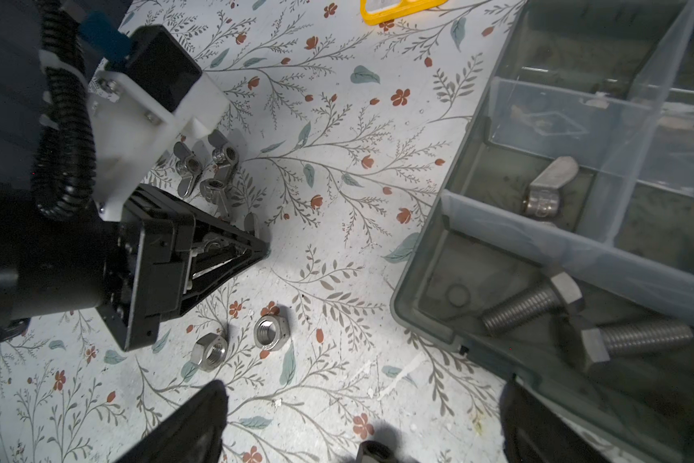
right or left: where does the single winged nut at pixel (x=547, y=187) have to go to get to the smoky grey organizer box at pixel (x=427, y=272)?
Answer: Left.
Assuming the single winged nut at pixel (x=547, y=187) stays put, should the smoky grey organizer box at pixel (x=427, y=272) be carried down or up in the picture to reach it?
Answer: Up.
Would moving the gripper ahead by 6 centimetres carry its fingertips past the smoky grey organizer box at pixel (x=427, y=272)? Answer yes or no.
Answer: No.
